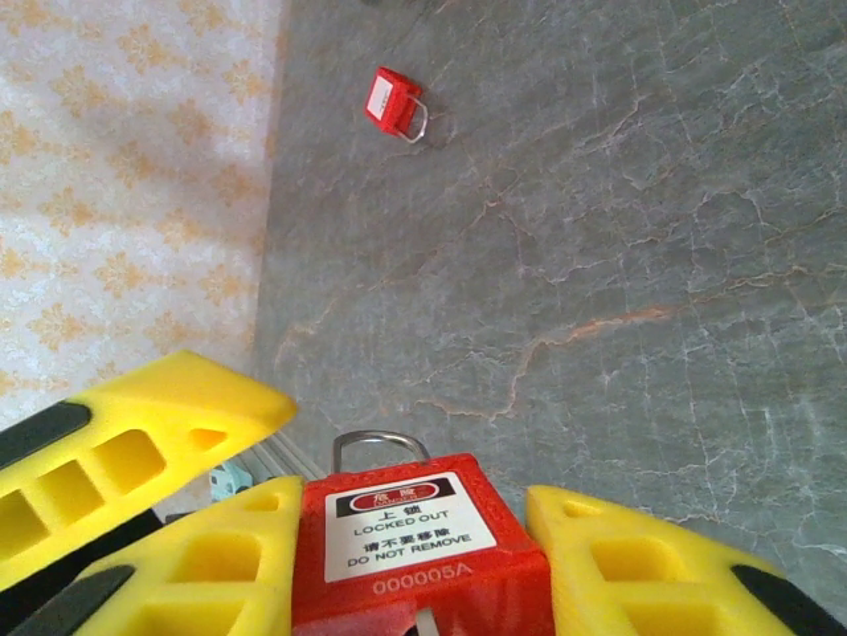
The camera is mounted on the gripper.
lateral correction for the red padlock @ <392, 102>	Left
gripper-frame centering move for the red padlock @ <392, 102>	27 mm to the left; 46 mm up
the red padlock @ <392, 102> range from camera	381 mm
